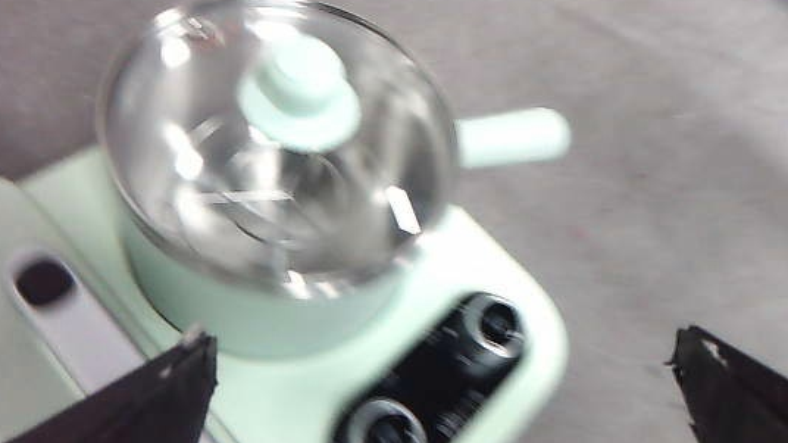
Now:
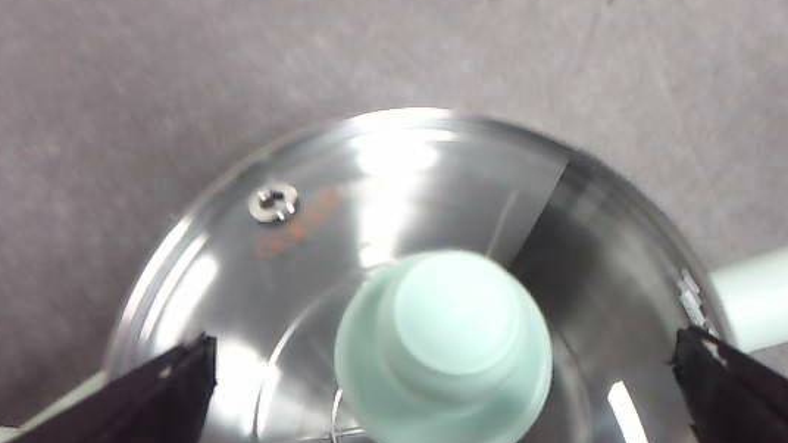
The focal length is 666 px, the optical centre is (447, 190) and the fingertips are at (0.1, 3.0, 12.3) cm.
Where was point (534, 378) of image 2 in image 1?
[347, 108]
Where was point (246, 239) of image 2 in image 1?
[183, 44]
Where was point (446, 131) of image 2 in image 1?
[304, 10]
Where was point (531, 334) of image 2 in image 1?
[345, 84]
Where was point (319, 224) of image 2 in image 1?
[227, 45]
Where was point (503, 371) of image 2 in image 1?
[330, 92]
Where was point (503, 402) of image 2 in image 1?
[329, 112]
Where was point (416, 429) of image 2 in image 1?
[281, 124]
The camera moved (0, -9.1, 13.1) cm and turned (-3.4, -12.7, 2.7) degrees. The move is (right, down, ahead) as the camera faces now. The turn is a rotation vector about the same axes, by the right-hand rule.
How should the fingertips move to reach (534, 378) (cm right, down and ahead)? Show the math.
Match in image 1: (347, 108)
Lens distortion: small
Corrected for the turn = (347, 108) rotated by (3.4, 12.7, -2.7) degrees = (491, 70)
Disparity in y = 70 - 378 = -308 px
Pixels from centre = 70 - 190 = -120 px
Depth = (focal length × move down - pixels from centre × move ahead) / disparity = (666 × (-9.1) - (-120) × 13.1) / (-308) = (-6060.6 - (-1572)) / (-308) = -4488.6 / (-308) = 14.6 cm
Right of the camera = (x - centre x) × depth / focal length = (534 - 447) × 14.6 / 666 = 1.9 cm
Down from the camera = (y - centre y) × depth / focal length = (378 - 190) × 14.6 / 666 = 4.1 cm
Offset = (right, down, depth) - fingertips = (1.9, 4.1, 14.6) - (0.1, 3.0, 12.3) = (1.8, 1.1, 2.3) cm
If I closed now, would that point be between the fingertips? no
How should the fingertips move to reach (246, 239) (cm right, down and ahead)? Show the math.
Match in image 1: (183, 44)
Lens distortion: small
Corrected for the turn = (183, 44) rotated by (3.4, 12.7, -2.7) degrees = (333, 21)
Disparity in y = 21 - 239 = -218 px
Pixels from centre = 21 - 190 = -169 px
Depth = (focal length × move down - pixels from centre × move ahead) / disparity = (666 × (-9.1) - (-169) × 13.1) / (-218) = (-6060.6 - (-2213.9)) / (-218) = -3846.7 / (-218) = 17.6 cm
Right of the camera = (x - centre x) × depth / focal length = (246 - 447) × 17.6 / 666 = -5.3 cm
Down from the camera = (y - centre y) × depth / focal length = (239 - 190) × 17.6 / 666 = 1.3 cm
Offset = (right, down, depth) - fingertips = (-5.3, 1.3, 17.6) - (0.1, 3.0, 12.3) = (-5.4, -1.7, 5.3) cm
If I closed now, would that point be between the fingertips? no
